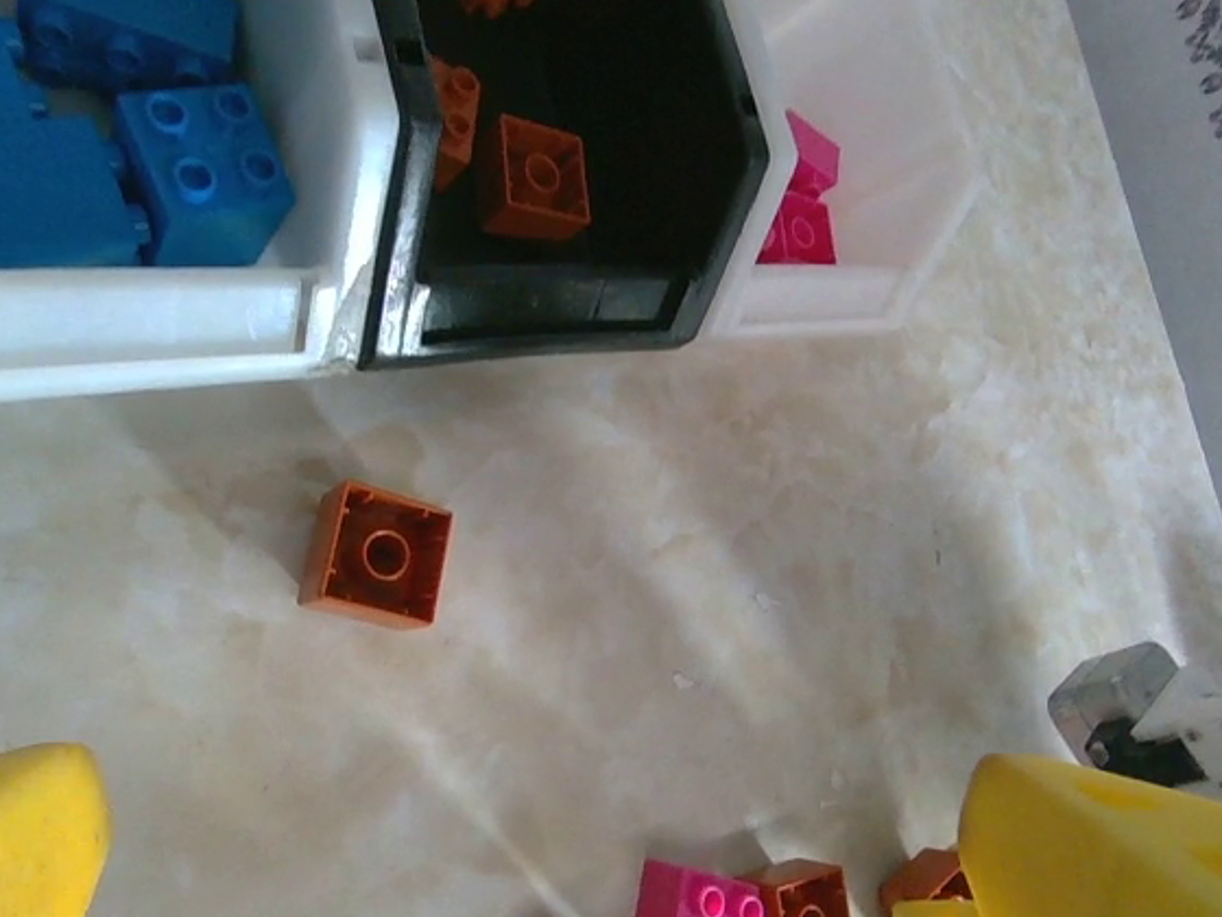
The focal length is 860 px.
the orange-brown lego near (374, 570) span across = 3.4 centimeters
nearer the camera, the blue lego near (214, 188) or the orange lego near (457, 81) = the blue lego
the orange-brown lego near (374, 570) camera range = 22.2 centimeters
